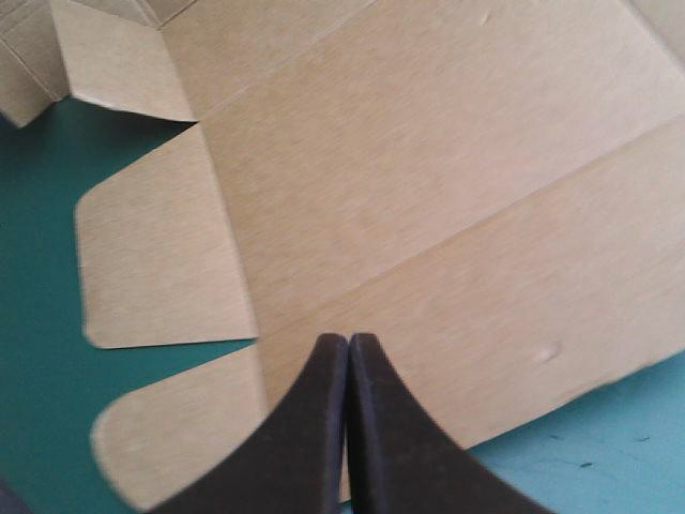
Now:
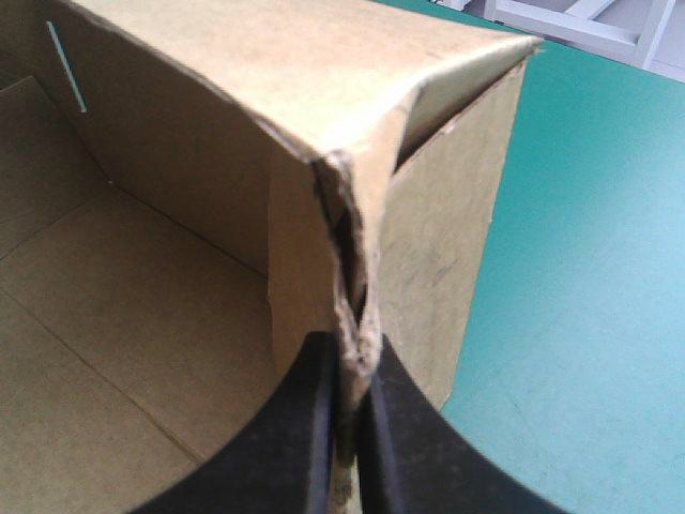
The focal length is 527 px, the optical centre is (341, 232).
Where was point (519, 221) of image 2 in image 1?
out of view
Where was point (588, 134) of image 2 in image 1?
out of view
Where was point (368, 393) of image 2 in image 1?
on the gripper
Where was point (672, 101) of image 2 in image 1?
out of view
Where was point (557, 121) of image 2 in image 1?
out of view
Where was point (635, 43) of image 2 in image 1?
out of view
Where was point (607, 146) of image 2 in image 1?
out of view
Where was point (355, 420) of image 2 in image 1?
on the gripper
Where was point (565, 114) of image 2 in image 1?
out of view
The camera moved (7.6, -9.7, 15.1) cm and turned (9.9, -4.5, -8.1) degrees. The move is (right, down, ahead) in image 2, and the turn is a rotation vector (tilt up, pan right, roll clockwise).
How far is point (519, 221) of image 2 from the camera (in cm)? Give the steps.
Same point in image 1: out of view, so can't triangulate
Estimated depth ≈ 35.9 cm
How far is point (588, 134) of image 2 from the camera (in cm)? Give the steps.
Same point in image 1: out of view, so can't triangulate
Estimated depth ≈ 42.1 cm
